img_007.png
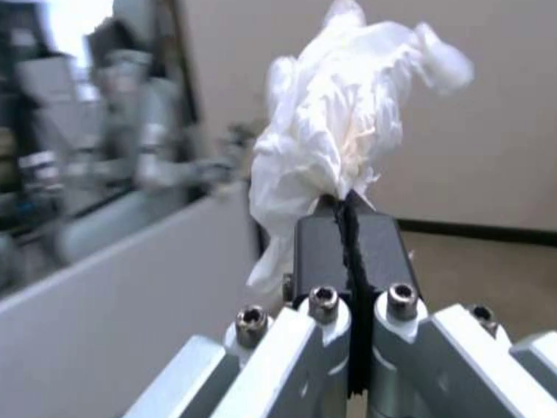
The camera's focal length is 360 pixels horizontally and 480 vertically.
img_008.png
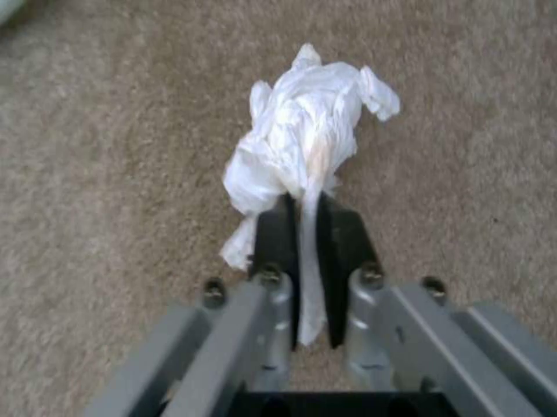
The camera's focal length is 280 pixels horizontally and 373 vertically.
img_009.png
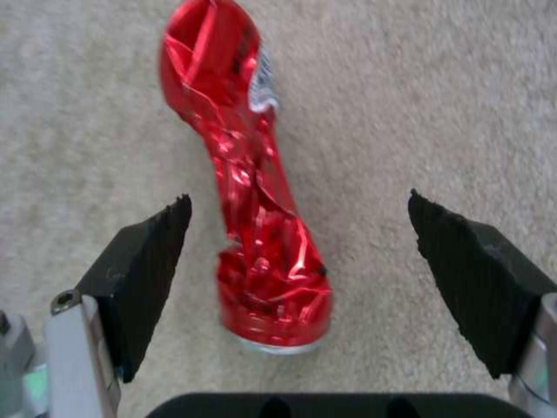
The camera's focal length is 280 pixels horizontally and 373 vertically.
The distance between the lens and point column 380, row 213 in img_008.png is 0.16 metres.
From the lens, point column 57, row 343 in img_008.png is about 0.12 metres away.
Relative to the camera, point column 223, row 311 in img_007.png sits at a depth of 1.32 metres.
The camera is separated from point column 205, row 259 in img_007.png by 1.25 metres.
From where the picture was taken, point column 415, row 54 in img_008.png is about 0.18 metres away.
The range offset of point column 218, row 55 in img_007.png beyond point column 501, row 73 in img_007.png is 0.81 metres.
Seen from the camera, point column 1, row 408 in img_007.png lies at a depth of 0.85 metres.
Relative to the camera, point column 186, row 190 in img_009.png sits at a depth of 0.17 metres.
